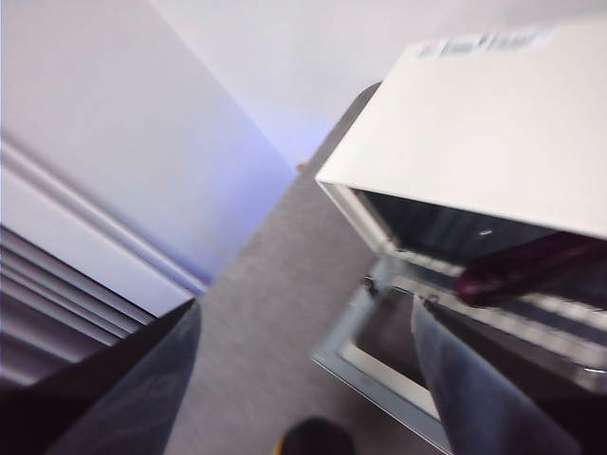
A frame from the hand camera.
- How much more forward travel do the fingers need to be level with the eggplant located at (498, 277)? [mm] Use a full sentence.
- To be level with the eggplant located at (498, 277), the gripper must still advance 207 millimetres.
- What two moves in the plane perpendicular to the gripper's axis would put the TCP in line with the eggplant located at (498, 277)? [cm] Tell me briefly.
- Move 15.9 centimetres to the right and 9.9 centimetres down.
